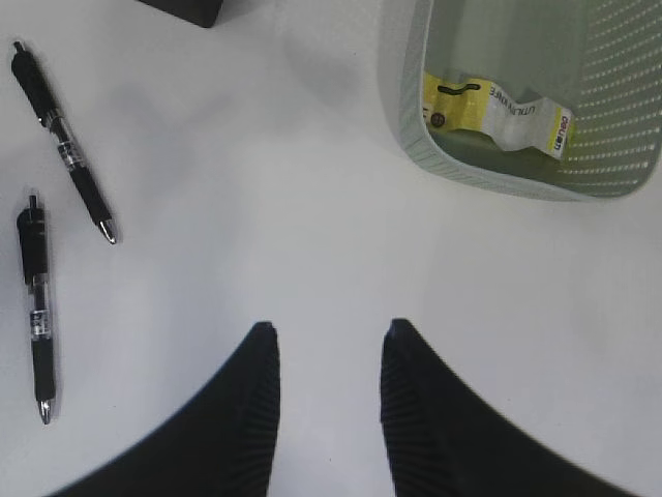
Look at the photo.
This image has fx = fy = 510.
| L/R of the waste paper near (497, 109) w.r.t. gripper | right |
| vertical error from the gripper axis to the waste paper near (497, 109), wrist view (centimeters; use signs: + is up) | 0.1 |
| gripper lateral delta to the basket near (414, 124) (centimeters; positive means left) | -5.4 |
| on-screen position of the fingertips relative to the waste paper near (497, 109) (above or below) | below |
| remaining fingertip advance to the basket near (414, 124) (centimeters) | 19.7 |
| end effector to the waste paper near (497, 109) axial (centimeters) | 25.8 |
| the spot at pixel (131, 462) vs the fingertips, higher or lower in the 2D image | lower |
